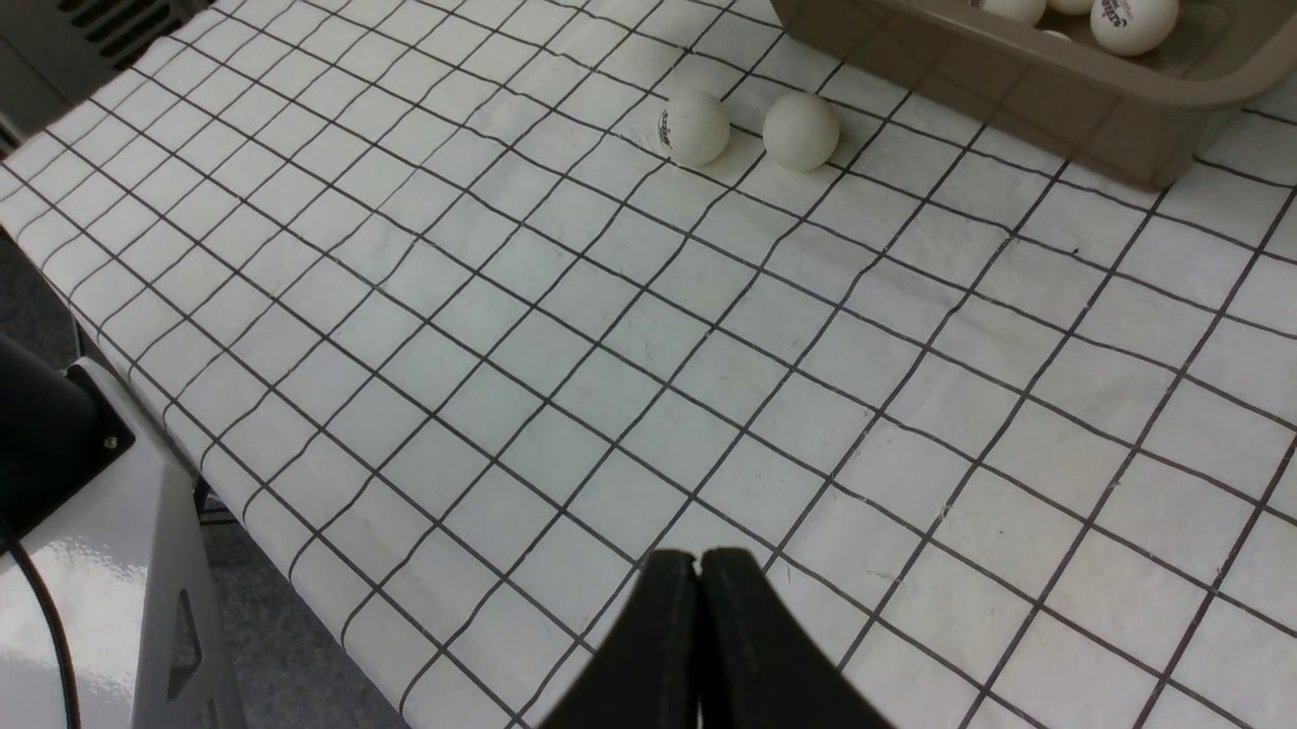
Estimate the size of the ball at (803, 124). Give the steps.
Physical span ≈ 3.9 cm
Endpoints: (789, 168), (813, 95)
Apparent span = √((813 - 789)² + (168 - 95)²) = 77 px
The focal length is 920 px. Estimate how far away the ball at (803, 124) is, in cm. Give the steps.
Distance from the camera = focal length · physical span / apparent span = 920 · 3.9 / 77 = 46.6 cm
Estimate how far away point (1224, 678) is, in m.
0.328
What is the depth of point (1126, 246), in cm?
43.3
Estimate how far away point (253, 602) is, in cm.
135.3
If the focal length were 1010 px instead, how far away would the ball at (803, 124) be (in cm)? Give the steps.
Distance from the camera = focal length · physical span / apparent span = 1010 · 3.9 / 77 = 51.2 cm
